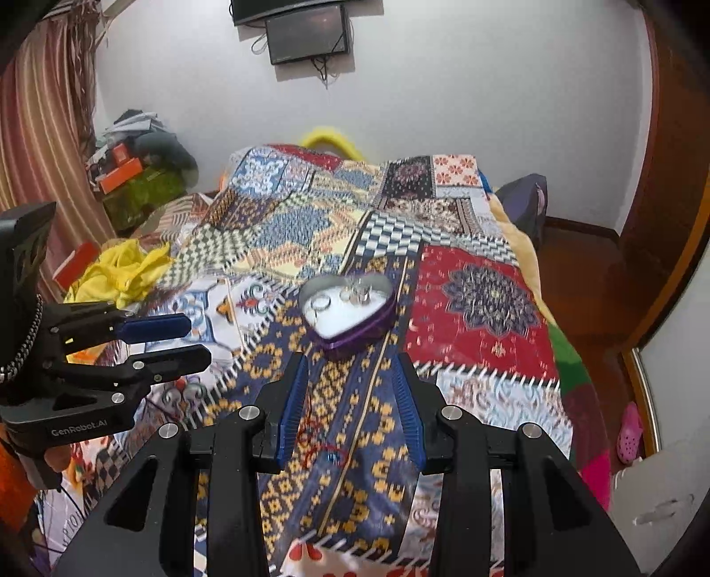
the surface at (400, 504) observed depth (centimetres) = 13.9
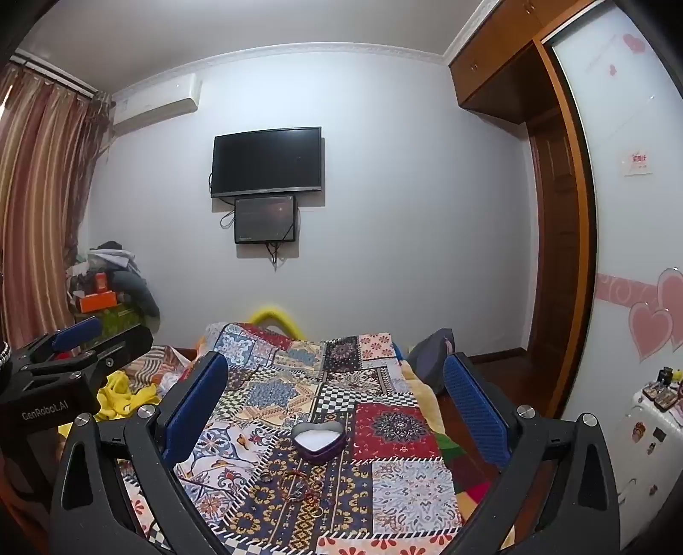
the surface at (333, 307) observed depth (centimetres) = 172.5
